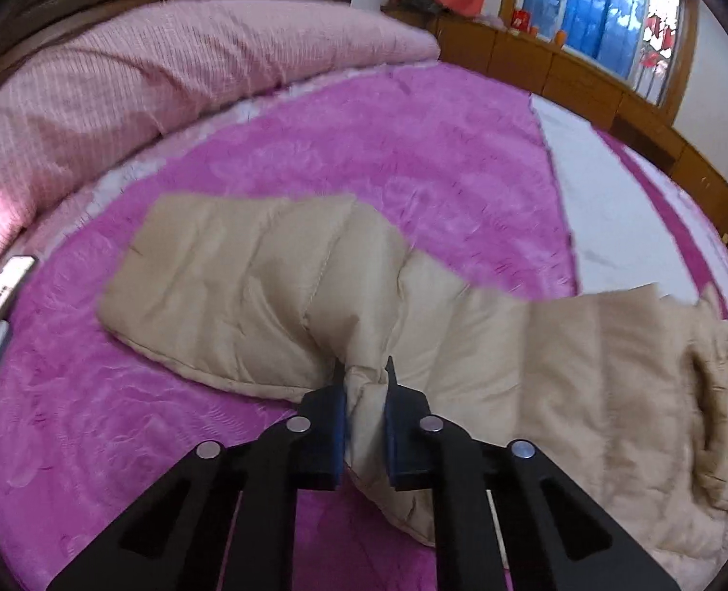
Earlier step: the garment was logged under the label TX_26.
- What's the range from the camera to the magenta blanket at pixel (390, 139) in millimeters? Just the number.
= 302
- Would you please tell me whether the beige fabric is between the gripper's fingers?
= Yes, it is.
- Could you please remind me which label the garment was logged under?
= TX_26
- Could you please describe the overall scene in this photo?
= A two-fingered black gripper is positioned over a beige piece of fabric spread on a bed with purple and white bedding. A pink patterned pillow lies at the upper left, and a wooden headboard or ledge runs along the back near a window.
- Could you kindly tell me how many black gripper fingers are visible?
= There are two black gripper fingers visible.
